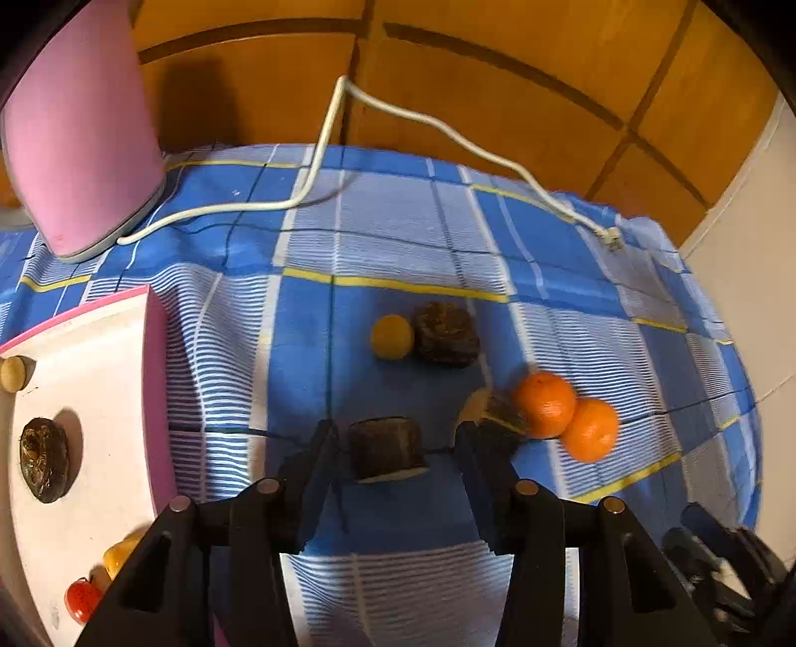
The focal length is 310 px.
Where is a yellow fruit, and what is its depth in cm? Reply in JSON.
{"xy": [391, 335], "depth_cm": 16.2}
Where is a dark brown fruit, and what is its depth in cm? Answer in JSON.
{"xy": [446, 338], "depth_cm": 16.8}
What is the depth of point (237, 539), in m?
0.053
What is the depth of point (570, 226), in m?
0.324
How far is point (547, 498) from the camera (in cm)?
6.8
